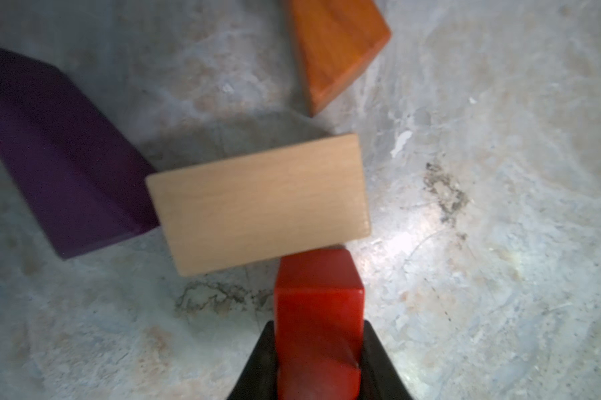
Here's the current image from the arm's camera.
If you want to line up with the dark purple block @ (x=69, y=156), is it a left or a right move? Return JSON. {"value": "left"}
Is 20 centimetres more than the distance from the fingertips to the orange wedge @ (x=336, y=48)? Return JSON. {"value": true}
